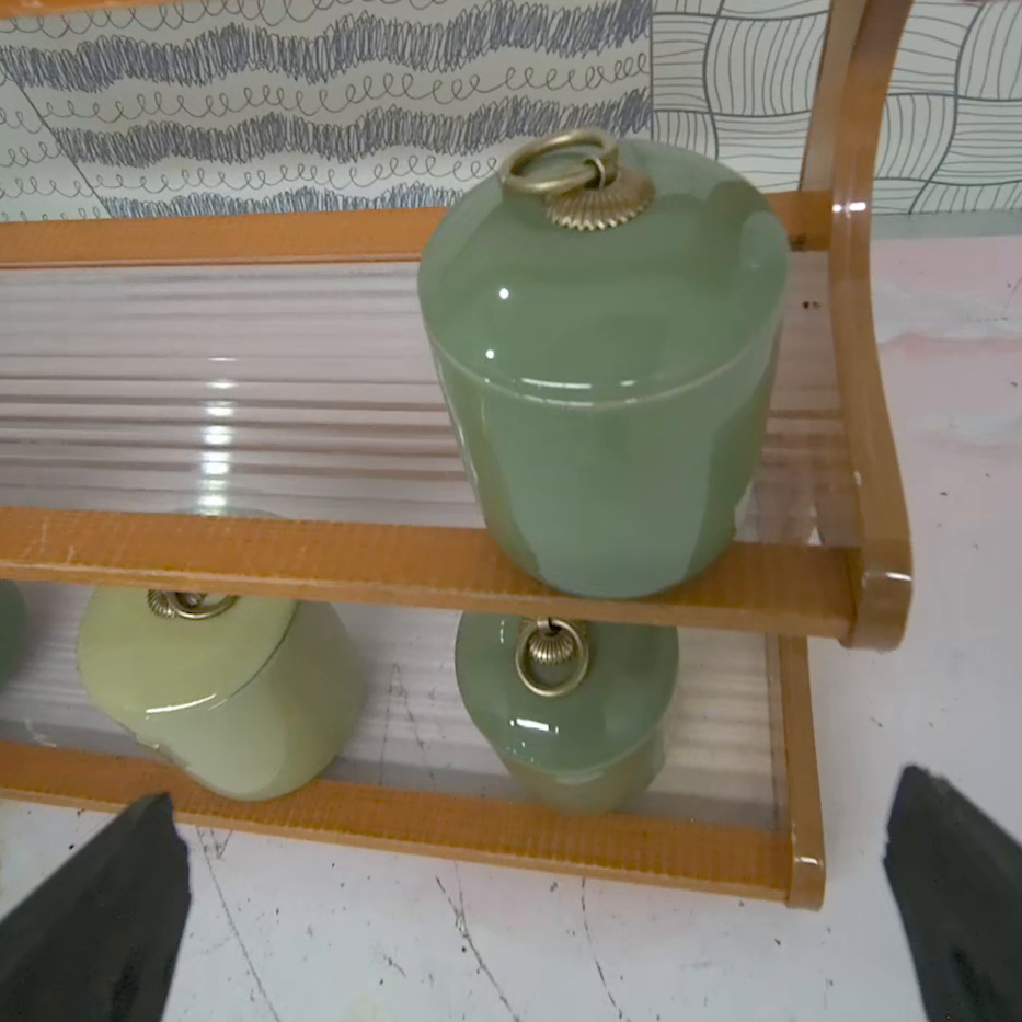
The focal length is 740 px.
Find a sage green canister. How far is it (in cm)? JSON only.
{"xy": [604, 270], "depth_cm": 13.3}
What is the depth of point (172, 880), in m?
0.094
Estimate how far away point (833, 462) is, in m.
0.191
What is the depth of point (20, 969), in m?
0.068
